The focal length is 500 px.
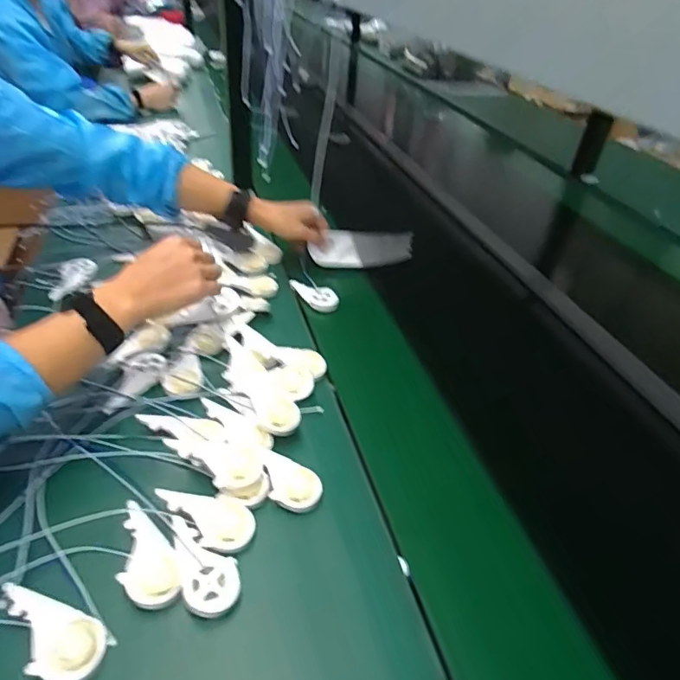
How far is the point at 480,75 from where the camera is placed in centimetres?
215.6

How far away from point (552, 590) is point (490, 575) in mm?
83

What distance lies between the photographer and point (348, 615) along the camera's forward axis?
418 millimetres

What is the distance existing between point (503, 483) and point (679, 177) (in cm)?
93.7

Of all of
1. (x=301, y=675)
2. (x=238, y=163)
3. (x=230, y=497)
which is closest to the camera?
(x=301, y=675)

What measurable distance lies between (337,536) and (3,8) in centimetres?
149.3

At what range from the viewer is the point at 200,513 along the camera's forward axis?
1.510 feet

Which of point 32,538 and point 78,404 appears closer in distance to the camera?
point 32,538

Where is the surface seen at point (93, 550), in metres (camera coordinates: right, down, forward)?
(-0.217, 0.186, 0.439)

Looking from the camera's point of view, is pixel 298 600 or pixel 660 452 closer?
pixel 298 600

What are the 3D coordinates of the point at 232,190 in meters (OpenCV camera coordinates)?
(-0.168, -0.232, 0.777)

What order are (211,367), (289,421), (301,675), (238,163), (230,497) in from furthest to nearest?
1. (238,163)
2. (211,367)
3. (289,421)
4. (230,497)
5. (301,675)

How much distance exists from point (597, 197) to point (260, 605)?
4.331ft

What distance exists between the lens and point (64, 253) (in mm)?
835

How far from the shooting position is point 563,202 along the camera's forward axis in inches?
54.63

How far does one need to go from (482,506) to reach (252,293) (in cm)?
47.0

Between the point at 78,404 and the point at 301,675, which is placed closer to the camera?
the point at 301,675

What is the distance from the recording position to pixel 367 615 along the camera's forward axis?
418 mm

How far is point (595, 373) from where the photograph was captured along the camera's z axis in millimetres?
749

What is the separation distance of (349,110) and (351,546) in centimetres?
205.8

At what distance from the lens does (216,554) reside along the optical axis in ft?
1.419

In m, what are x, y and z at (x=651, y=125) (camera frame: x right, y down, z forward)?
(1.472, -1.014, 2.360)

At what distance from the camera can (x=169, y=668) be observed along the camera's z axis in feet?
1.283
